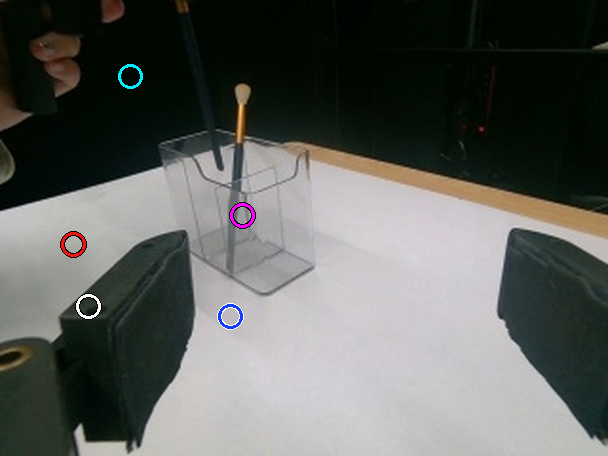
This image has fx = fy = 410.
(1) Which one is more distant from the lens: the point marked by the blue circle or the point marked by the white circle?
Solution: point marked by the blue circle
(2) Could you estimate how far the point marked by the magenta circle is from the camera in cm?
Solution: 29.3
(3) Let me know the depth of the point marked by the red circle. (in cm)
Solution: 41.6
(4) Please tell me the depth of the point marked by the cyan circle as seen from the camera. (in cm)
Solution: 99.8
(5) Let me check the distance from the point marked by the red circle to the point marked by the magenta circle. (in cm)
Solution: 22.7
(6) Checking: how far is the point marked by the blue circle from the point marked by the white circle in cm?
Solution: 24.3
